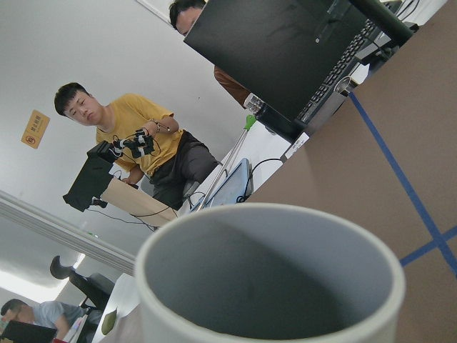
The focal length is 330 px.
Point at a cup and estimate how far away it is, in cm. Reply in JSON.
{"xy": [241, 273], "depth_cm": 14.8}
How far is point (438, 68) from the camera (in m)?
0.516
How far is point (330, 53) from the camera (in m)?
0.767
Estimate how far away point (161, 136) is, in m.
2.069
